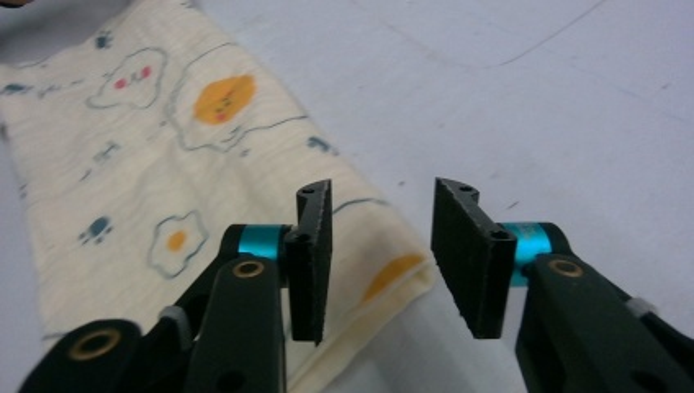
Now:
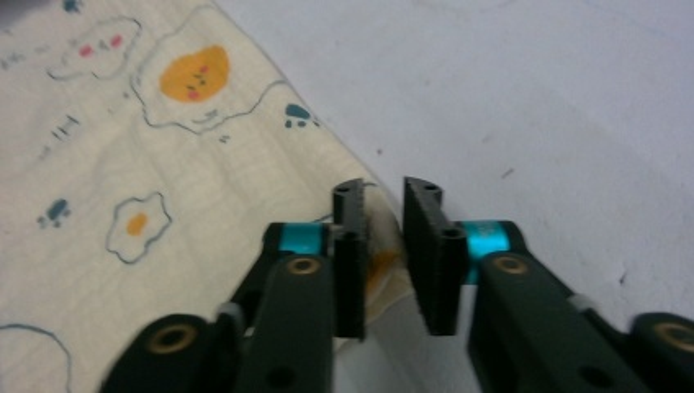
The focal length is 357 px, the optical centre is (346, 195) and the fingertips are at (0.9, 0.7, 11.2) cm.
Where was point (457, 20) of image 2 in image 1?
[465, 74]
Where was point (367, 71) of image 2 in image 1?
[387, 113]
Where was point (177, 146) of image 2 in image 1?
[209, 166]
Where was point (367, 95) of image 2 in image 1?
[388, 134]
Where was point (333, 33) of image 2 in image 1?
[356, 79]
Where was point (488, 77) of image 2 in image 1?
[494, 124]
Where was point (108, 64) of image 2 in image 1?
[143, 95]
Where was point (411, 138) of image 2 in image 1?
[430, 173]
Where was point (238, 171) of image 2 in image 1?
[258, 182]
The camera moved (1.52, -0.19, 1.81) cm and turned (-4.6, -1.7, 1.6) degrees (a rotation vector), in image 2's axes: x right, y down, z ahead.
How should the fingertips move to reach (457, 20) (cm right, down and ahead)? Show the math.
In image 1: (465, 74)
Lens distortion: small
With the camera's turn undone = (465, 74) rotated by (4.6, 1.7, -1.6) degrees = (477, 36)
Shift in x = 477 - 457 = 20 px
Pixels from centre = 477 - 346 = 131 px
Depth = (focal length * move right - pixels from centre * move ahead) / shift = (357 * 1.52 - 131 * 1.81) / 20 = (542.64 - 237.11) / 20 = 305.53 / 20 = 15.3 cm
Right of the camera = (x - centre x) * depth / focal length = (457 - 346) * 15.3 / 357 = 4.8 cm
Down from the camera = (y - centre y) * depth / focal length = (20 - 195) * 15.3 / 357 = -7.5 cm
From the fingertips = (right, down, depth) - fingertips = (4.8, -7.5, 15.3) - (0.9, 0.7, 11.2) = (3.9, -8.2, 4.1) cm
If I closed now, would that point be between the fingertips? no
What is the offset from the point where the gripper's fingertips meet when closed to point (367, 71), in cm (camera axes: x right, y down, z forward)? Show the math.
In image 1: (387, 113)
Lens distortion: small
With the camera's turn undone = (387, 113) rotated by (4.6, 1.7, -1.6) degrees = (396, 81)
Shift in x = 396 - 367 = 29 px
Pixels from centre = 396 - 346 = 50 px
Depth = (focal length * move right - pixels from centre * move ahead) / shift = (357 * 1.52 - 50 * 1.81) / 29 = (542.64 - 90.5) / 29 = 452.14 / 29 = 15.6 cm
Right of the camera = (x - centre x) * depth / focal length = (367 - 346) * 15.6 / 357 = 0.9 cm
Down from the camera = (y - centre y) * depth / focal length = (71 - 195) * 15.6 / 357 = -5.4 cm
From the fingertips = (right, down, depth) - fingertips = (0.9, -5.4, 15.6) - (0.9, 0.7, 11.2) = (0.0, -6.1, 4.4) cm
If I closed now, would that point be between the fingertips? no
